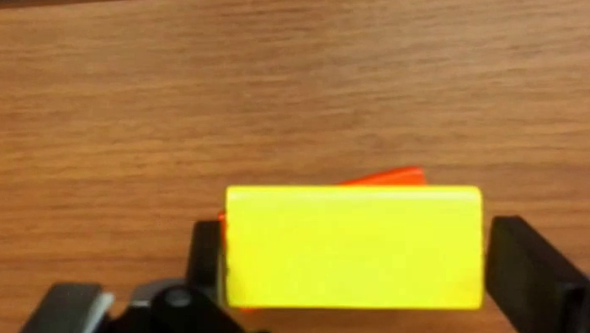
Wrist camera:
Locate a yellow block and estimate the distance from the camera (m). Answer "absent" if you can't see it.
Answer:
<354, 248>, 0.163 m
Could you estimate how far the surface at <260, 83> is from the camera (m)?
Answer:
In camera coordinates, the surface at <260, 83> has a depth of 0.212 m.
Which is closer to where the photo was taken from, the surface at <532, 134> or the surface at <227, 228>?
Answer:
Between the surface at <532, 134> and the surface at <227, 228>, the one more in the foreground is the surface at <227, 228>.
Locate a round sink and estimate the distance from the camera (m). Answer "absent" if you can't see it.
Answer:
absent
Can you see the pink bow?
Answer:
no
